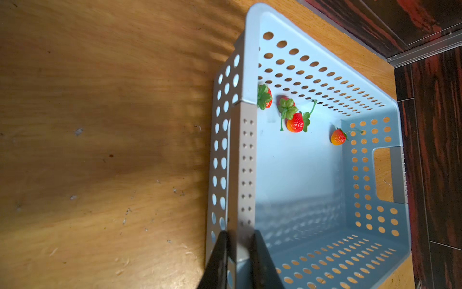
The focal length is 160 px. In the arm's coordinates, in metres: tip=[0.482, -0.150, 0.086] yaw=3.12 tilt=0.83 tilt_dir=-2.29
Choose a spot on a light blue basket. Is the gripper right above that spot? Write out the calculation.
Light blue basket: pixel (325, 82)
Going straight down, the gripper lands at: (233, 236)
Gap right in the image ~ 0.138 m
Gap up in the image ~ 0.131 m
Image right, in the arm's axes = (cos(yaw), sin(yaw)) = (cos(3.12), sin(3.12)) = (-1.000, 0.022)
Image up, in the arm's axes = (-sin(yaw), cos(yaw)) = (-0.022, -1.000)
Move = gap right * image right + gap up * image up = 0.138 * (-1.000, 0.022) + 0.131 * (-0.022, -1.000) = (-0.141, -0.128) m
New position = tip + move = (0.482, -0.150) + (-0.141, -0.128) = (0.341, -0.278) m
Distance to move = sqrt((-0.141)**2 + (-0.128)**2) = 0.190 m
Lined up (within 0.02 m)? 0.190 >= 0.02, so no
